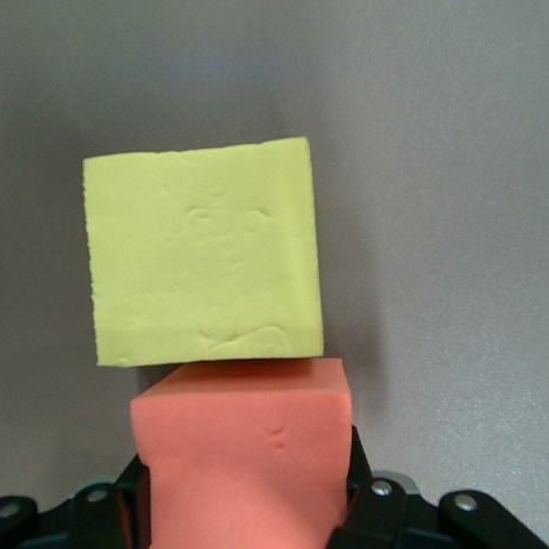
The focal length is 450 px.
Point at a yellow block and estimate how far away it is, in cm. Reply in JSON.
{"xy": [203, 235], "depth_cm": 12.3}
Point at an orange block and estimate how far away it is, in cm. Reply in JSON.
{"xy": [244, 441], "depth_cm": 12.3}
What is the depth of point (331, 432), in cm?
12.1
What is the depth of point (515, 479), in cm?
17.0
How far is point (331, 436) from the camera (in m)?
0.121
